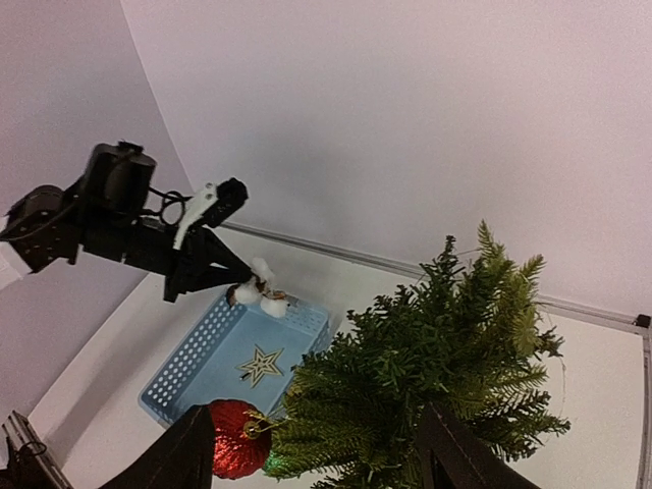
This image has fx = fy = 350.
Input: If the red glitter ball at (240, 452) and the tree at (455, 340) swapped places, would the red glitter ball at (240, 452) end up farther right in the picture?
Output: yes
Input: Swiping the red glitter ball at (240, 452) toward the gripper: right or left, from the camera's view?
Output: right
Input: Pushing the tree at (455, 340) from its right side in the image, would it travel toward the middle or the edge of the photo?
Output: the middle
